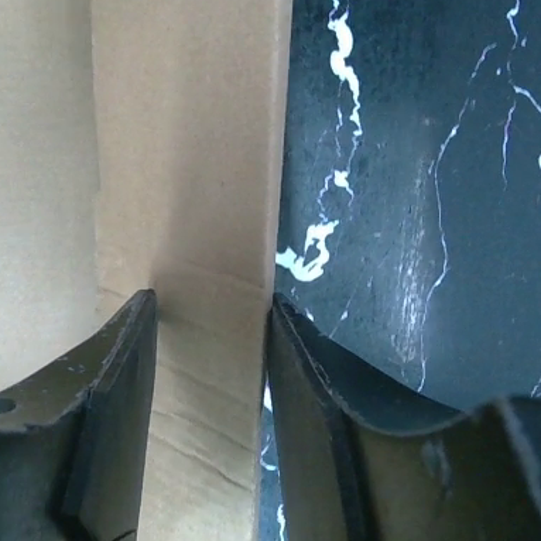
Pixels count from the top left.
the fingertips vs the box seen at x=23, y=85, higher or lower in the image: lower
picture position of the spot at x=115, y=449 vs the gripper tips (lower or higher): lower
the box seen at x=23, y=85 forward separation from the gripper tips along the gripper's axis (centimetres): 5.9
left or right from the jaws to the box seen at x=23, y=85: left
